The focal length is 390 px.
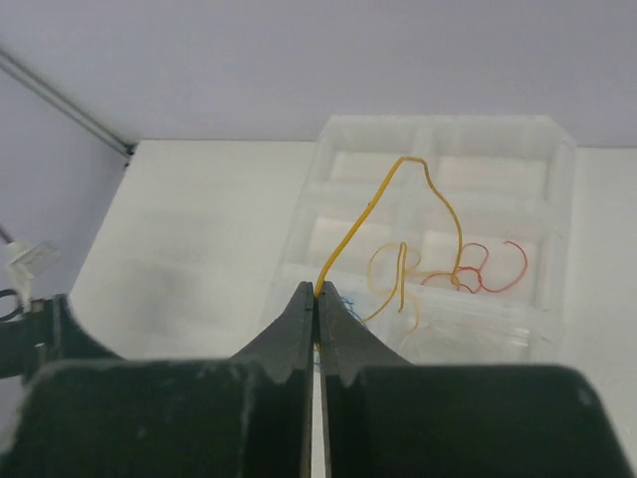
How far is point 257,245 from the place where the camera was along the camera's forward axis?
2.060ft

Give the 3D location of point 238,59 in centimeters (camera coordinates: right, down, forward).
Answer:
(-10.9, -24.9, 52.0)

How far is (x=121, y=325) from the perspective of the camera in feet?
2.187

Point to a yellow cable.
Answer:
[370,204]

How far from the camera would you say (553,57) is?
1.290 ft

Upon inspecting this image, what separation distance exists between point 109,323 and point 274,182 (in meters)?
0.380

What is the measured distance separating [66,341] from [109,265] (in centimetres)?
39.1

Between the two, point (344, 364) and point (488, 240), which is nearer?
point (344, 364)

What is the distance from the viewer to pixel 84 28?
0.542 meters

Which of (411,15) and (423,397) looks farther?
(411,15)

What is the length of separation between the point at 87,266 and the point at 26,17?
16.57 inches

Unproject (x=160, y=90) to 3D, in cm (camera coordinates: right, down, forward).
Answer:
(-26.3, -25.5, 63.8)

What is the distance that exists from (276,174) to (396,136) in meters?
0.218

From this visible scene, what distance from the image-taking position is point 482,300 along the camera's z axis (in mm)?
407

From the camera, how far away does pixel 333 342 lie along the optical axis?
3.50 inches

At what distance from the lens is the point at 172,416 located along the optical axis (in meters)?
0.031

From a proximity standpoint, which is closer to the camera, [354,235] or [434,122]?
[434,122]

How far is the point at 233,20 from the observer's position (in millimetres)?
460

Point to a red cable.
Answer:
[483, 286]
